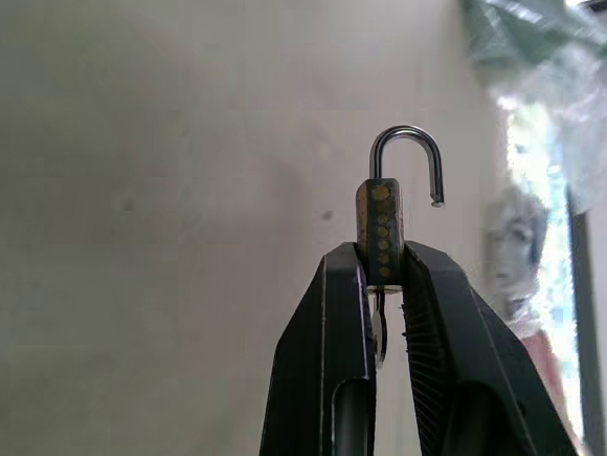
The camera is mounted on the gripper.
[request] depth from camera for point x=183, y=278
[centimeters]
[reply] 9.8 centimetres
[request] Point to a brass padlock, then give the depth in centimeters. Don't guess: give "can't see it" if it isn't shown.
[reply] x=379, y=229, 9.5 centimetres
